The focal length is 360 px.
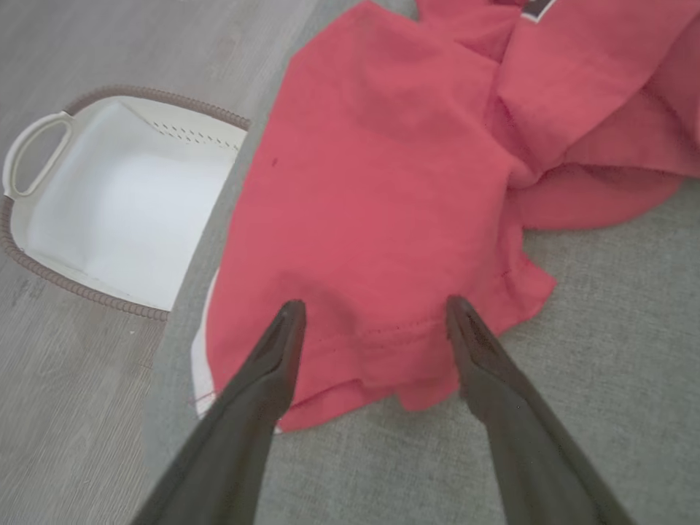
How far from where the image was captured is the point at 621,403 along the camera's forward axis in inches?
4.38

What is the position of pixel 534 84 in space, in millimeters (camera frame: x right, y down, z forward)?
(56, -54, 105)

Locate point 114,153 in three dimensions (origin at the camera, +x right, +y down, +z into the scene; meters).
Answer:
(-0.300, -0.139, 0.473)

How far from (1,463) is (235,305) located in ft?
1.982

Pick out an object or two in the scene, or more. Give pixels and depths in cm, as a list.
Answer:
- white basket (113,219): 45.5 cm

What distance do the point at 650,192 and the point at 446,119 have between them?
84 millimetres

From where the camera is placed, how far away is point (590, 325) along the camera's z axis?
0.389 feet

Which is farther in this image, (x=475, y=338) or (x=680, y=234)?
(x=680, y=234)

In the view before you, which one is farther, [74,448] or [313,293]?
[74,448]

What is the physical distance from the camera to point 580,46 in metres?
0.105

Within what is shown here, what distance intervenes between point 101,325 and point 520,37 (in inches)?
23.90

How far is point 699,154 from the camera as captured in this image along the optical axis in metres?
0.114

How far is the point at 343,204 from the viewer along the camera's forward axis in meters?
0.125

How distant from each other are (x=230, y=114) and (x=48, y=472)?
20.58 inches

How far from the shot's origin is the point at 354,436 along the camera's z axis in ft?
0.406

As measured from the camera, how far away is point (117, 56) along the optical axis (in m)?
0.691

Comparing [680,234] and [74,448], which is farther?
[74,448]

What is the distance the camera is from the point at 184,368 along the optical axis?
0.471 ft
